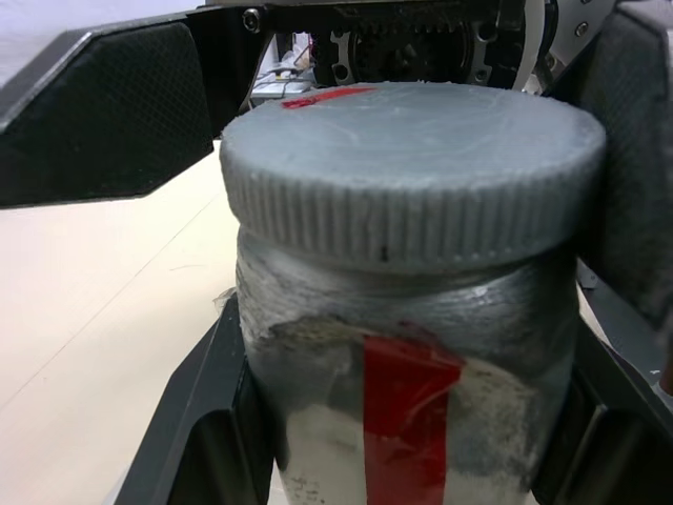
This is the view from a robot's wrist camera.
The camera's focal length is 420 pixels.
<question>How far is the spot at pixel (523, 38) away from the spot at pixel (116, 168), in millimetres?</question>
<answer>approx. 96 millimetres</answer>
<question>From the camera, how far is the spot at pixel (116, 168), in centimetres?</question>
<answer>approx. 6 centimetres</answer>
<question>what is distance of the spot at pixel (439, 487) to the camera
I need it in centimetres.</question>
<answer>approx. 6 centimetres</answer>
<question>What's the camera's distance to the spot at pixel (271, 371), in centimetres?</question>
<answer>approx. 6 centimetres</answer>
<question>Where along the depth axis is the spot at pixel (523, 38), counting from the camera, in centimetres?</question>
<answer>approx. 10 centimetres</answer>
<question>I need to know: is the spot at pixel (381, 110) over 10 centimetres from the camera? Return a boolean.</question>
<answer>false</answer>
